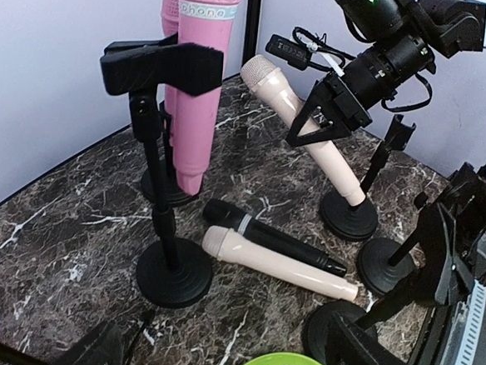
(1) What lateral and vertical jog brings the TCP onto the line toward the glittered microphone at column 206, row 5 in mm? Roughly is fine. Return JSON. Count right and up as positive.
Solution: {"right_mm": -9, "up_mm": 123}
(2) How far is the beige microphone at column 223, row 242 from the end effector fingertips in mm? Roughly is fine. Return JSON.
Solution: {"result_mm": 288}
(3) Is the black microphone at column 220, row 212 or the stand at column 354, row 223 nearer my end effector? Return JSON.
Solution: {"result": "black microphone"}
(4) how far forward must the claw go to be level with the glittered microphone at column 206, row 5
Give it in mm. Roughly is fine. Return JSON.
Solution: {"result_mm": 106}
